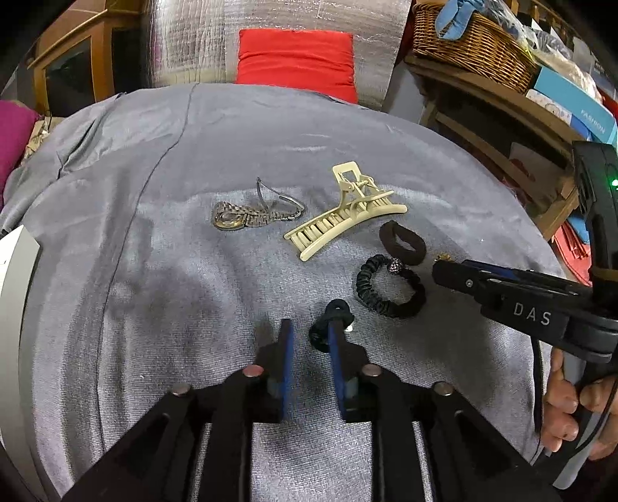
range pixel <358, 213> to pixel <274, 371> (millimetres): 153
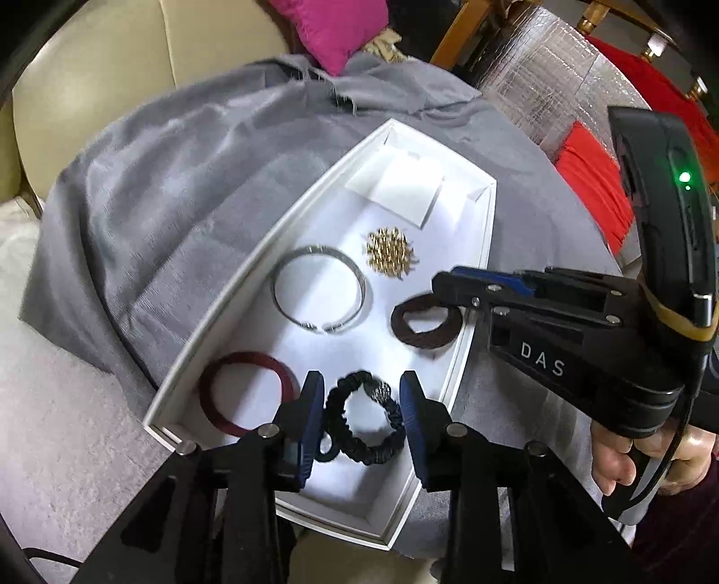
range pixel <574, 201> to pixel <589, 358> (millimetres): 816
